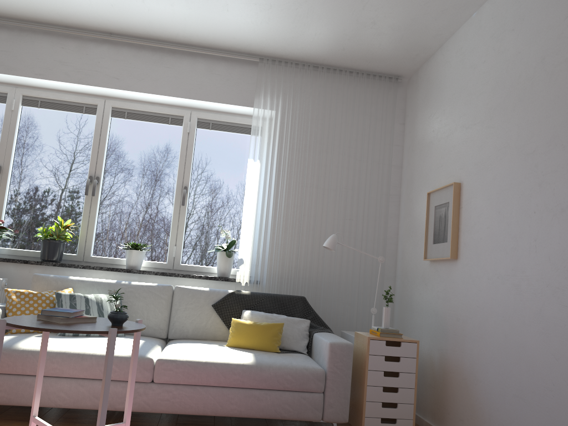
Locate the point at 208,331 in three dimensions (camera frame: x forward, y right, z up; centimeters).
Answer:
(369, -56, -83)

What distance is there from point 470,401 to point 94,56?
154 inches

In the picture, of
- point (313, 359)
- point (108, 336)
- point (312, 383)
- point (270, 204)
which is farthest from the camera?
point (270, 204)

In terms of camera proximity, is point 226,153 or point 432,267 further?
point 226,153

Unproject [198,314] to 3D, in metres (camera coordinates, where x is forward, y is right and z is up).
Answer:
(3.71, -0.64, -0.70)

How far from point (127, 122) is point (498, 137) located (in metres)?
3.11

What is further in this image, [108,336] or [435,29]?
[435,29]

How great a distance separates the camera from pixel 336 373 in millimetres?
3073

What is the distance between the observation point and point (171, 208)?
4.42 m

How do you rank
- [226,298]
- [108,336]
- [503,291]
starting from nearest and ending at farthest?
[108,336]
[503,291]
[226,298]

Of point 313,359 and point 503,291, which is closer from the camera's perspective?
point 503,291

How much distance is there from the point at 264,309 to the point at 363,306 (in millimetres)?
945

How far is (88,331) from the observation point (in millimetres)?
2029

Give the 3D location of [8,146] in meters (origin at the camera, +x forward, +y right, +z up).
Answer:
(4.24, -2.38, 0.65)

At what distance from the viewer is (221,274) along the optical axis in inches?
166

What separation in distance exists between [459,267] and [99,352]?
234cm

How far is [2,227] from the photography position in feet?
13.3

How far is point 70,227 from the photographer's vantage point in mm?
4275

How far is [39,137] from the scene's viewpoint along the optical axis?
4.32 metres

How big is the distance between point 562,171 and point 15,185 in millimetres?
4114

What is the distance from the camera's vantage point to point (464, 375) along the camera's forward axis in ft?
10.0

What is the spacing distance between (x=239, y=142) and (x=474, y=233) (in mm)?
2322

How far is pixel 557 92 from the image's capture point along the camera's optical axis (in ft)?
8.08
